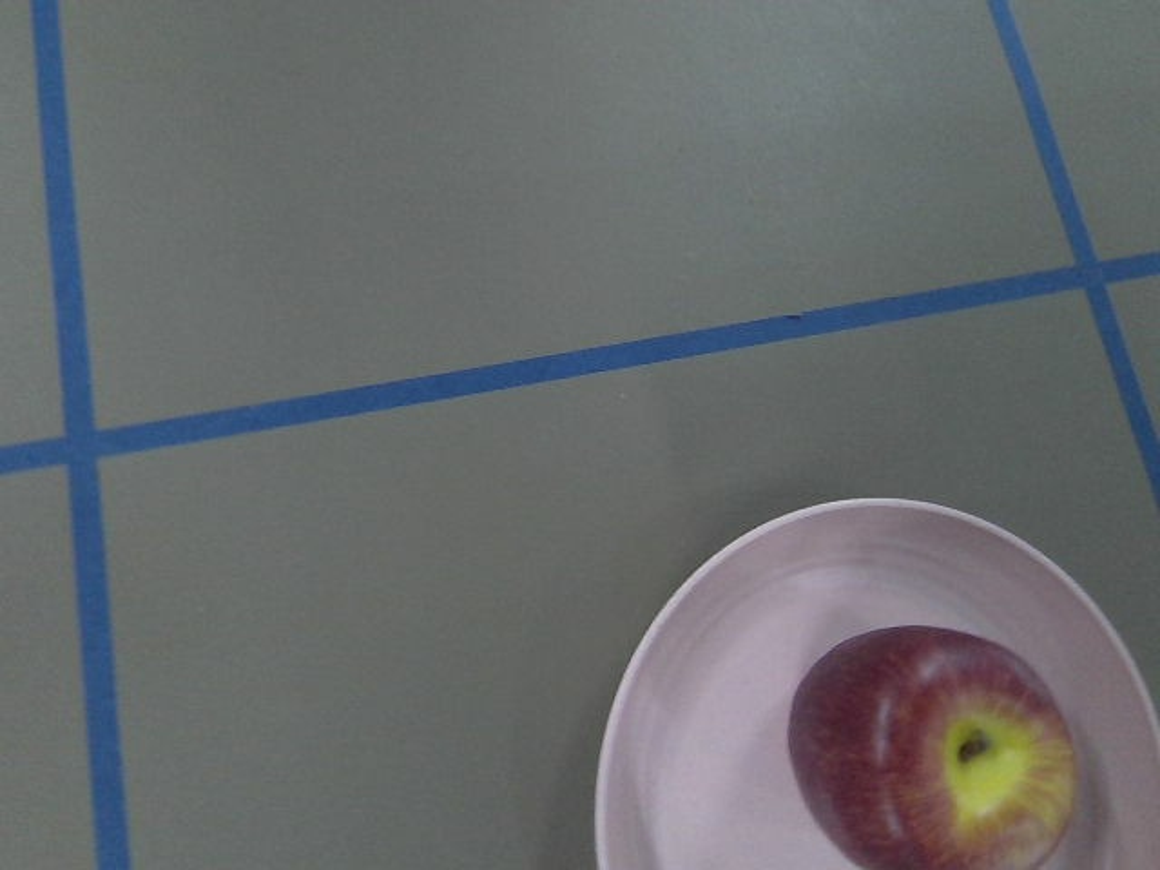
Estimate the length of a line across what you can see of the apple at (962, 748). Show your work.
Physical size ≈ 8.1 cm
Edge pixels: (789, 748), (1073, 748)
Size in the image = 1073 − 789 = 284 px
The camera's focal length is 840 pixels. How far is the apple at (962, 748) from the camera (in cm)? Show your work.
Depth = focal length × physical size / size in the image = 840 × 8.1 / 284 = 24.0 cm
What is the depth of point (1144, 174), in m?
0.37
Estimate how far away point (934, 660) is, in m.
0.25
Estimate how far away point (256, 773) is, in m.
0.28
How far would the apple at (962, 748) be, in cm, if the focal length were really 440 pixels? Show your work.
Depth = focal length × physical size / size in the image = 440 × 8.1 / 284 = 12.5 cm
